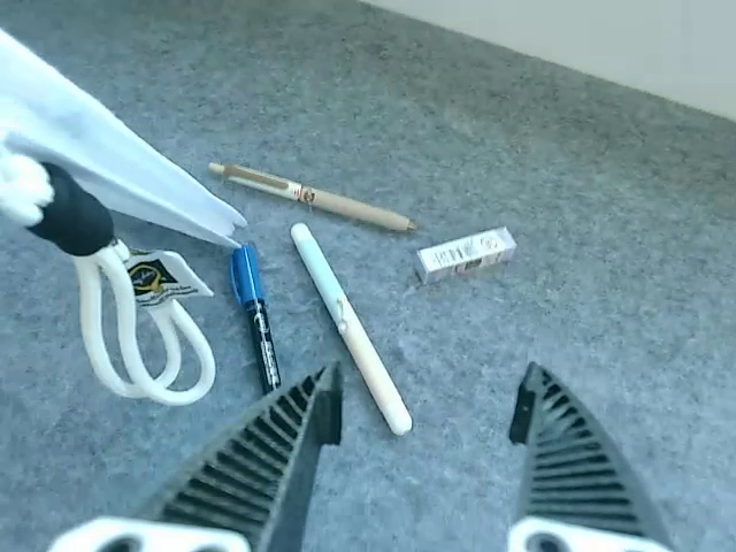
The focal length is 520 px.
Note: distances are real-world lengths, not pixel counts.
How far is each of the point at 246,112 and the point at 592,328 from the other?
0.282 meters

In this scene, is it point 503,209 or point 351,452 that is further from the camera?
point 503,209

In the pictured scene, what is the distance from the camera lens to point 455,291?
30.6 centimetres

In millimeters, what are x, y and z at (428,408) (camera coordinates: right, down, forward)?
(24, 68, 265)

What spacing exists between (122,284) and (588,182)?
30.7 cm

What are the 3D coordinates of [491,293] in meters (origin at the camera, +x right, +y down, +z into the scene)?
(0.065, 0.010, 0.307)

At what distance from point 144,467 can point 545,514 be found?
0.713 feet

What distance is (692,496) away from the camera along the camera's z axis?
0.249 meters

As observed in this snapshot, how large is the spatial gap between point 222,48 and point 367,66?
0.393ft

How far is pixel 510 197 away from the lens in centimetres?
35.2

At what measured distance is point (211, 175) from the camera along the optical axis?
0.347 meters

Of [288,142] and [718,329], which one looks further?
[288,142]

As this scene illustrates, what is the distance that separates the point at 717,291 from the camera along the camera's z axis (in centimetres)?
31.6

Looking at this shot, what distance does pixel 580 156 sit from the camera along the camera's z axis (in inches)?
14.84

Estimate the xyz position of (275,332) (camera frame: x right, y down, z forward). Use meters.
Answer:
(-0.058, 0.031, 0.285)

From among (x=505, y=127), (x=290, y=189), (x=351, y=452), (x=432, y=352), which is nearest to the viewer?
(x=351, y=452)

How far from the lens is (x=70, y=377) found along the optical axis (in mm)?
264

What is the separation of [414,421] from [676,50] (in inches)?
13.78

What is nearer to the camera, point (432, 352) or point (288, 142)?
point (432, 352)

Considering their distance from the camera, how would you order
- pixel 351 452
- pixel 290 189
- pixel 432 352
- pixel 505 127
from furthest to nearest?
pixel 505 127 > pixel 290 189 > pixel 432 352 > pixel 351 452

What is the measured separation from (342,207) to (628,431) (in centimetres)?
20.5

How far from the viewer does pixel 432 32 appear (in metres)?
0.457

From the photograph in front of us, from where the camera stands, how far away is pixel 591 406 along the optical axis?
0.271 metres
